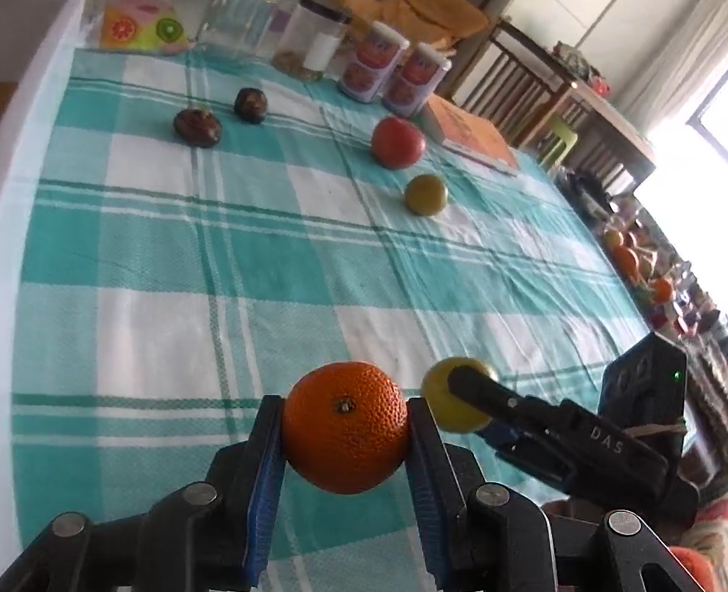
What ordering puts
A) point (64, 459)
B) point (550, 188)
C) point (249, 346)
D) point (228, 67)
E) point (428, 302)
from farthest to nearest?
point (550, 188)
point (228, 67)
point (428, 302)
point (249, 346)
point (64, 459)

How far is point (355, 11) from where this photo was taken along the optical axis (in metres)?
1.809

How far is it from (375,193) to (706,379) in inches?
42.08

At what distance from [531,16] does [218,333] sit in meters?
2.881

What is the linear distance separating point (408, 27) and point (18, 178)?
2.252m

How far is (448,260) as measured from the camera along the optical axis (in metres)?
0.482

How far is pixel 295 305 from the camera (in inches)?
12.95

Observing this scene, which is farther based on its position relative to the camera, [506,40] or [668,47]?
[668,47]

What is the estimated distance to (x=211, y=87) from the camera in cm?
46.1

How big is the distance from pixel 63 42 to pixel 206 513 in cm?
32.7

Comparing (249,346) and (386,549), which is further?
(249,346)

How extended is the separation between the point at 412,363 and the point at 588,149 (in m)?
3.529

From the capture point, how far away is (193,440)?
22.7 cm

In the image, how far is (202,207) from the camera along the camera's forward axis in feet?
1.117

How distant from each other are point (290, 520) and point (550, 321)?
1.367ft

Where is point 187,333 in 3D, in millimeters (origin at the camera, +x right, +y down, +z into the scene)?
(-111, 24, 266)

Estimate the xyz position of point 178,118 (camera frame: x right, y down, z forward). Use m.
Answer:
(-0.171, -0.165, 0.365)

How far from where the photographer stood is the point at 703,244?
2613mm

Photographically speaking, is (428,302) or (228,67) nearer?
(428,302)

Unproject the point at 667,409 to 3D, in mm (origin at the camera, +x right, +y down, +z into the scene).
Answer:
(180, 67, 213)

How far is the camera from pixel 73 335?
221 mm

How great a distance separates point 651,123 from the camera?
2.758 m

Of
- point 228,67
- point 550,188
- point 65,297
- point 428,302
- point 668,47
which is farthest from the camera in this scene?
point 668,47
